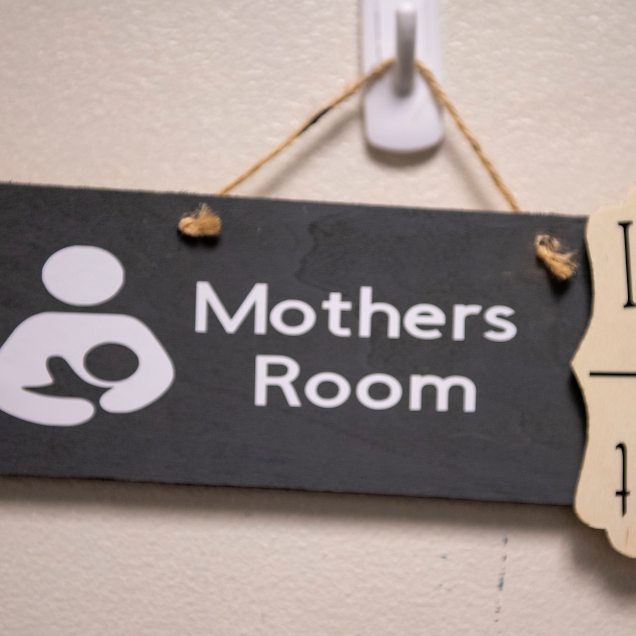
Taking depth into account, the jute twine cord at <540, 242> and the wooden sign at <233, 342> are 9.5 cm apart.
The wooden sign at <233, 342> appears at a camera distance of 22.2 cm.
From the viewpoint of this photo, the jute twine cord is 22.2 cm away.
